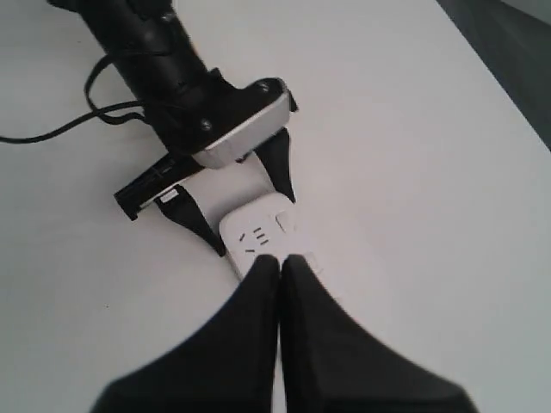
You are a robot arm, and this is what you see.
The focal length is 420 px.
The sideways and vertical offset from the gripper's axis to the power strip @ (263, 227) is 0.9 centimeters to the left and 8.1 centimeters down.
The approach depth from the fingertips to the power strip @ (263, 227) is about 22.2 centimeters.
